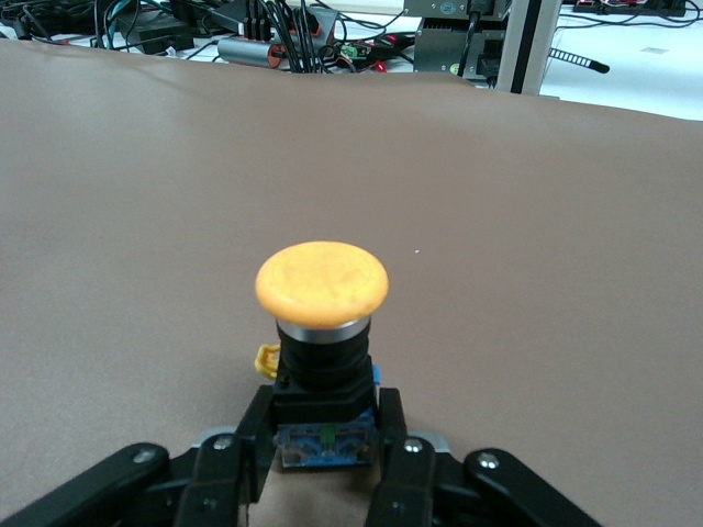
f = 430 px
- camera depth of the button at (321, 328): 0.12 metres
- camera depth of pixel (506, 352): 0.19 metres
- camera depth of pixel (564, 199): 0.29 metres
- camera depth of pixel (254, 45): 0.60 metres
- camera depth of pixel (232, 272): 0.24 metres
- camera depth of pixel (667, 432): 0.16 metres
